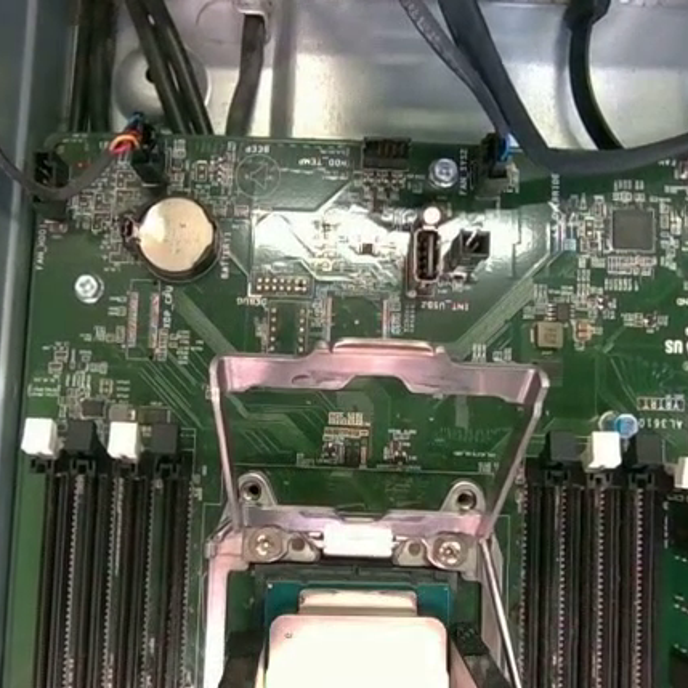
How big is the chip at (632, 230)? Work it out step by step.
Real size ≈ 1.2 cm
Edge pixels: (611, 230), (655, 230)
Apparent size = 655 - 611 = 44 px
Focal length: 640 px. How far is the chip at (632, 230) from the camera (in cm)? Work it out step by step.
Depth = focal length · real size / apparent size = 640 · 1.2 / 44 = 17.5 cm
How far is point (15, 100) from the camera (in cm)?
16.3
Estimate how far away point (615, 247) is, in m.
0.171
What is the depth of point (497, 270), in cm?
17.1
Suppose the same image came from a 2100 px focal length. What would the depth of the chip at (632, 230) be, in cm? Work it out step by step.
Depth = focal length · real size / apparent size = 2100 · 1.2 / 44 = 57.3 cm
